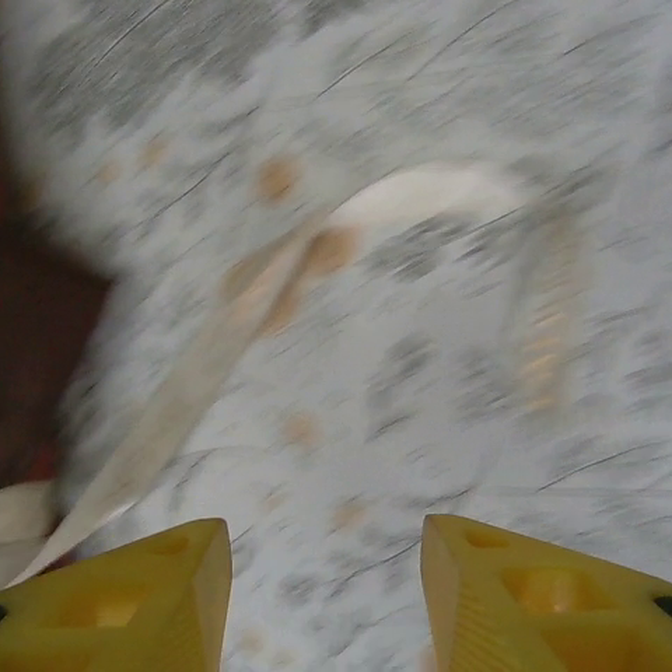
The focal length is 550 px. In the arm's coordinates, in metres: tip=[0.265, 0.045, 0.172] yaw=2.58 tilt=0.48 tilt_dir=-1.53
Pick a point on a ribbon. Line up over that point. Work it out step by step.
Ribbon: pixel (191, 378)
Where the gripper would land: (423, 396)
Error right in the image ≈ -0.116 m
Error up in the image ≈ 0.006 m
Image right, in the arm's axes = (cos(yaw), sin(yaw)) = (cos(2.58), sin(2.58)) = (-0.846, 0.533)
Image up, in the arm's axes = (-sin(yaw), cos(yaw)) = (-0.533, -0.846)
Move = error right × image right + error up × image up = -0.116 × (-0.846, 0.533) + 0.006 × (-0.533, -0.846) = (0.095, -0.067) m
New position = tip + move = (0.265, 0.045) + (0.095, -0.067) = (0.360, -0.022) m
Length of the move = √(0.095² + (-0.067)²) = 0.116 m
Already lined up (within 0.02 m)? 0.116 ≥ 0.02, so no
